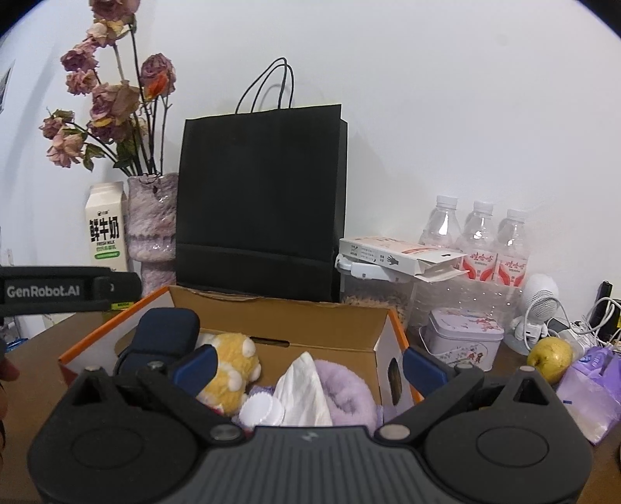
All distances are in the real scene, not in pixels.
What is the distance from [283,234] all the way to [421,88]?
331 millimetres

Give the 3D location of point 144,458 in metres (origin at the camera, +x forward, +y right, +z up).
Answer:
(0.042, -0.033, -0.035)

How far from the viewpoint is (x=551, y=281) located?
1.171 ft

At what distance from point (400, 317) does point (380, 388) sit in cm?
10.6

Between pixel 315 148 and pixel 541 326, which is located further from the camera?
pixel 541 326

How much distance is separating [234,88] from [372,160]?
0.950 ft

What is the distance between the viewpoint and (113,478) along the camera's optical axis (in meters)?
0.034

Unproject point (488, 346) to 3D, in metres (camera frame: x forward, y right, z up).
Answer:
(0.332, 0.242, -0.091)

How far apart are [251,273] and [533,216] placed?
0.479m

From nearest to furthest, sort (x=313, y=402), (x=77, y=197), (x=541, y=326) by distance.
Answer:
(x=313, y=402)
(x=541, y=326)
(x=77, y=197)

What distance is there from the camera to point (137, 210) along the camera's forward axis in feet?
1.334

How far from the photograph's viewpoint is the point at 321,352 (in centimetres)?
39.0

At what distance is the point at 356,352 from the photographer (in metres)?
0.390

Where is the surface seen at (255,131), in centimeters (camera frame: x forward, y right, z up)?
(35.1, -7.6, 20.2)

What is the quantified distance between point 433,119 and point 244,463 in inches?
19.30

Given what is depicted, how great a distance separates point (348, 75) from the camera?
388 millimetres

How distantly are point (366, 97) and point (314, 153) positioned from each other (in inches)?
6.89

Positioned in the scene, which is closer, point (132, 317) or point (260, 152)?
point (132, 317)

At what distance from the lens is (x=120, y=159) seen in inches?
15.72

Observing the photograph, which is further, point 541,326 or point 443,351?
point 541,326

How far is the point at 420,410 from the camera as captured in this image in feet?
0.209

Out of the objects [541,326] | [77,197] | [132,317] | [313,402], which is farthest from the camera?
[77,197]

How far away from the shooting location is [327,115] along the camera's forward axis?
0.312 metres
